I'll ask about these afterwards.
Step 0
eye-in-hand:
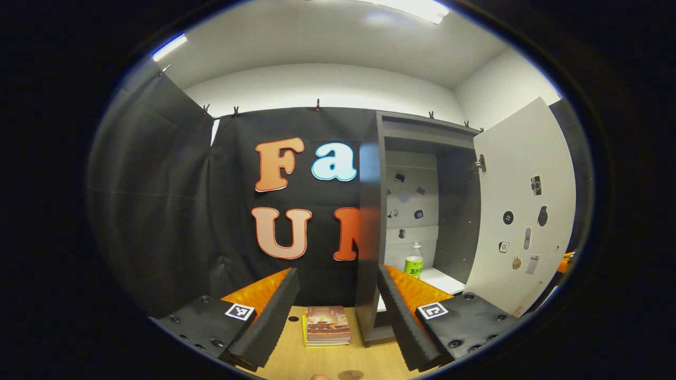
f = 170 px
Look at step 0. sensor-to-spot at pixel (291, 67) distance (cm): 135
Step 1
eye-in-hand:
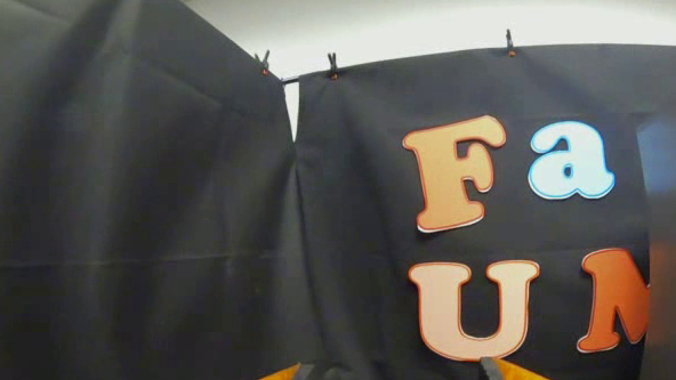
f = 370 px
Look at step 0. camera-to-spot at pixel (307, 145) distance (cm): 91
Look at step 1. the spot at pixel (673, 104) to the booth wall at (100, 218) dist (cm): 90
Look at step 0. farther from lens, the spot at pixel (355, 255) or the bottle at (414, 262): spot at pixel (355, 255)
